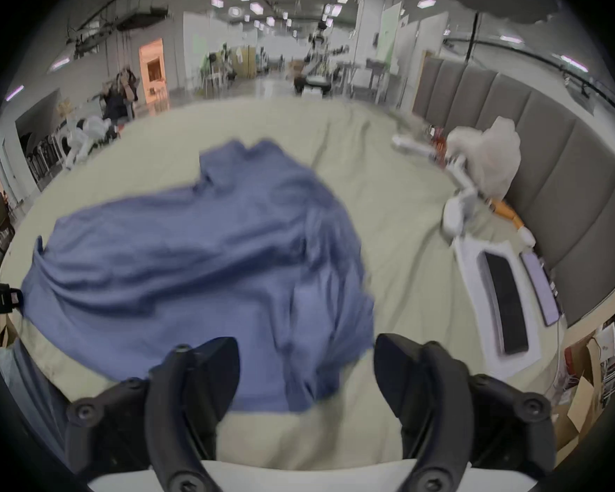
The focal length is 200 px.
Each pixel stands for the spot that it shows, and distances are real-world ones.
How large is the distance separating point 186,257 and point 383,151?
44.0cm

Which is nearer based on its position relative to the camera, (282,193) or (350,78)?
(282,193)

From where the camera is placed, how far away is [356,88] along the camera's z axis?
12.271ft

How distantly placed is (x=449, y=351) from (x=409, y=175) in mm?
326

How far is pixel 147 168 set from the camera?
1.065ft

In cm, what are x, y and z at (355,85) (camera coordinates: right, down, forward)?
(112.0, -385.7, 368.4)

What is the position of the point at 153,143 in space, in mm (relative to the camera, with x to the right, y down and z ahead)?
(-449, -299, 417)

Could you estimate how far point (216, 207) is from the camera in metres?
0.251

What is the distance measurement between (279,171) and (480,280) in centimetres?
35.2

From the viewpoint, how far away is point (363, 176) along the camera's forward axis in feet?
1.067

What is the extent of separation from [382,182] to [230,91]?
4978mm

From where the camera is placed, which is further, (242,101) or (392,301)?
(242,101)

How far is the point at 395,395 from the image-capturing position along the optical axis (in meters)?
0.073

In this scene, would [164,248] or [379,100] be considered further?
[379,100]

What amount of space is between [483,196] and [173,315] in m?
0.613

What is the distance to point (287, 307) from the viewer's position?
0.581ft

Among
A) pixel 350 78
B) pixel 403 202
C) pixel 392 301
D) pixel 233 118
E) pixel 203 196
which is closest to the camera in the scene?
pixel 392 301

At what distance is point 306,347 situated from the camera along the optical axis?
0.471 ft

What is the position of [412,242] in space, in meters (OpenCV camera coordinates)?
(0.138, -0.005, 0.240)

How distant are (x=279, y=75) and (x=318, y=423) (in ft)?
22.386

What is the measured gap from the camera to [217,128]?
1.496 feet

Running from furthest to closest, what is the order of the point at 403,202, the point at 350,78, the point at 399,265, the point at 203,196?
the point at 350,78 → the point at 403,202 → the point at 203,196 → the point at 399,265

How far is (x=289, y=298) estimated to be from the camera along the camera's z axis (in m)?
0.184
